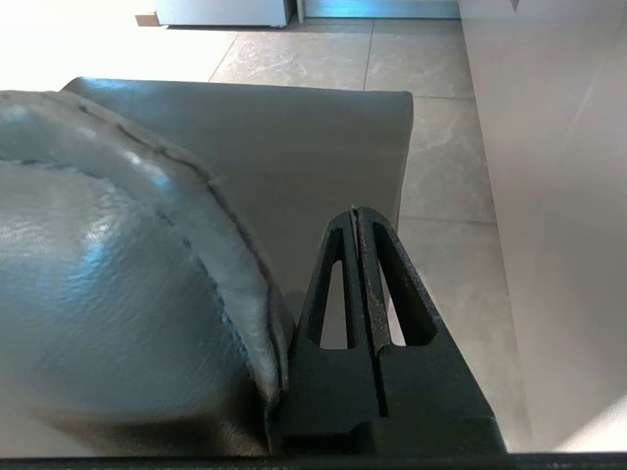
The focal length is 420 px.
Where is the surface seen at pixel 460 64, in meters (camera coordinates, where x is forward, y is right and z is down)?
(1.644, 0.583, -0.674)

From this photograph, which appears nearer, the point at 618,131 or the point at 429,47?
the point at 618,131

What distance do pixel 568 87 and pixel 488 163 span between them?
1.849ft

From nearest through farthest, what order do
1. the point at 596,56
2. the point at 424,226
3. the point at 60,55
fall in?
the point at 596,56
the point at 424,226
the point at 60,55

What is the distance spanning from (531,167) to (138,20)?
6.848 feet

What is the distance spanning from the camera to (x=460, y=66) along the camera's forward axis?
1.636 m

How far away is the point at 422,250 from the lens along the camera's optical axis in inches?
40.84

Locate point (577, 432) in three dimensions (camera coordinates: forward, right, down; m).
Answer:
(0.511, 0.331, 0.248)

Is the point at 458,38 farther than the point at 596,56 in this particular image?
Yes

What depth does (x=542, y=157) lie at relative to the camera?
755 millimetres

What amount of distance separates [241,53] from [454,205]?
120.6 cm

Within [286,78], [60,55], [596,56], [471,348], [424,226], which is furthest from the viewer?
[60,55]

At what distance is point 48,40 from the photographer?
2.055 metres

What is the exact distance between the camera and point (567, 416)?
0.540 metres

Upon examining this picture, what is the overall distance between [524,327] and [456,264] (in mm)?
266

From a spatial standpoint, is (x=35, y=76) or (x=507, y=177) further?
(x=35, y=76)

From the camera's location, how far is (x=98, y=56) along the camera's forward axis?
1901mm

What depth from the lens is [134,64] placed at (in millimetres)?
1831

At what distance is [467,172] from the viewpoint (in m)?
1.220

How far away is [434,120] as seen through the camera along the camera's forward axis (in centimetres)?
140.8

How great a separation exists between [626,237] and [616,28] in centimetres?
28.0

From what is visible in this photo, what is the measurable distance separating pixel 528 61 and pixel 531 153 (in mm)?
238

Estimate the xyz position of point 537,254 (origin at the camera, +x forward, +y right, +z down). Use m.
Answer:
(0.726, 0.396, 0.035)
